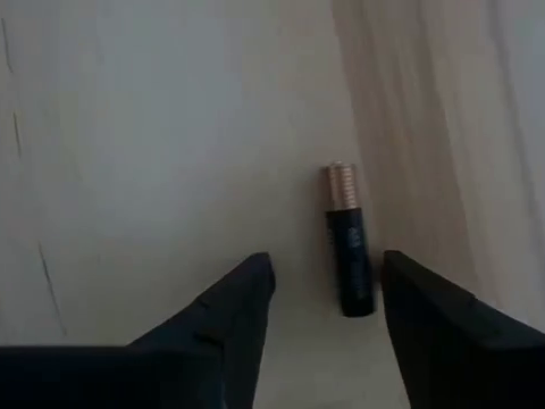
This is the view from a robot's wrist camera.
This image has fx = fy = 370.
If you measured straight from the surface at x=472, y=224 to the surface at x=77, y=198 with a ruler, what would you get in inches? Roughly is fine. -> 4 inches
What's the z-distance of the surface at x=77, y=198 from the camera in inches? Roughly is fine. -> 4 inches
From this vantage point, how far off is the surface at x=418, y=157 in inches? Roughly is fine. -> 4 inches
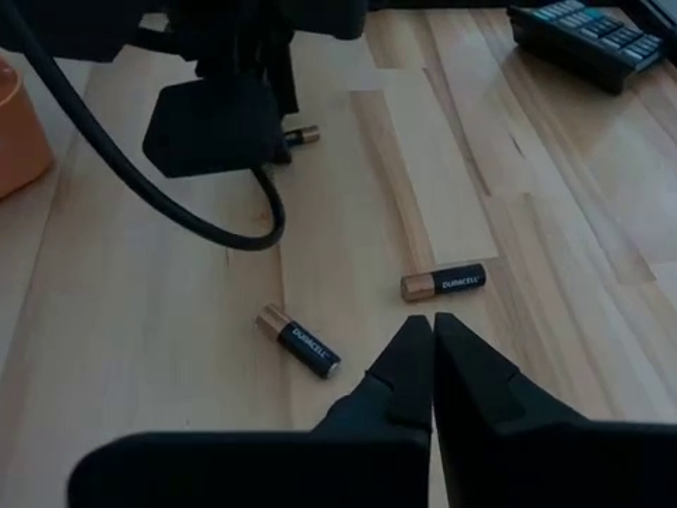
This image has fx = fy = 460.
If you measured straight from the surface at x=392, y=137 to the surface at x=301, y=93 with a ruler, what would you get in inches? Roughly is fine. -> 3 inches
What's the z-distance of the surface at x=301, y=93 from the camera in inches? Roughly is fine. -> 15 inches
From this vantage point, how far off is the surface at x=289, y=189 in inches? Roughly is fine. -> 12 inches
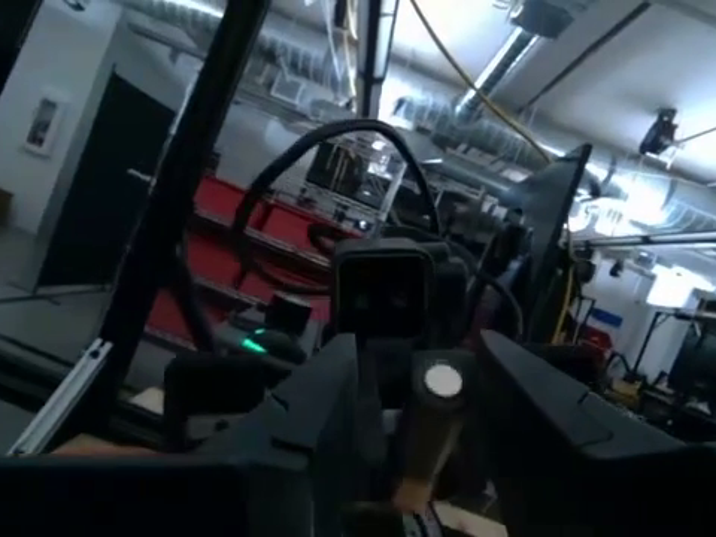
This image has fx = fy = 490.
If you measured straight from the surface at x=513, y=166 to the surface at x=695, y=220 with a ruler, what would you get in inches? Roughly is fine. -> 64 inches
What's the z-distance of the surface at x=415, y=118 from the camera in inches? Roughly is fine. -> 175 inches
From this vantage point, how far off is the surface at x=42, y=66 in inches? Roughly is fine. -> 139 inches
